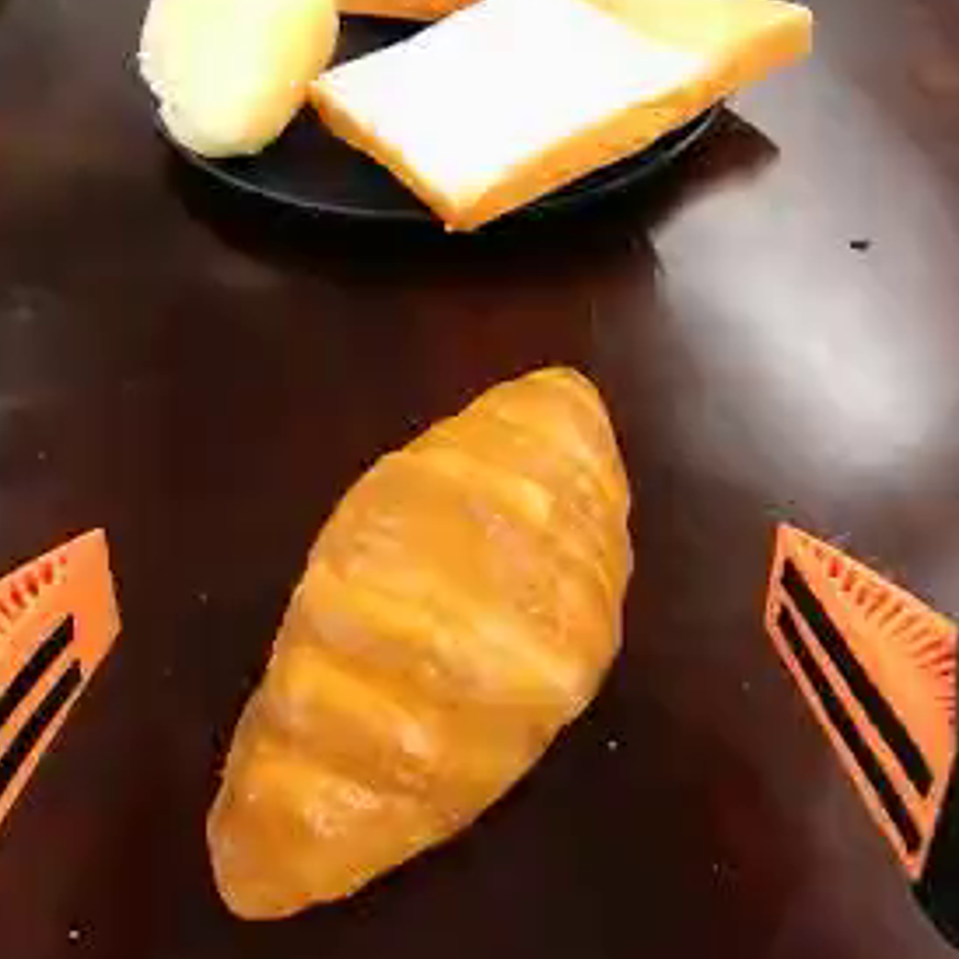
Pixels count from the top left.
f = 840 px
width (the croissant): 62 mm
length (the croissant): 122 mm
depth at the croissant: 161 mm
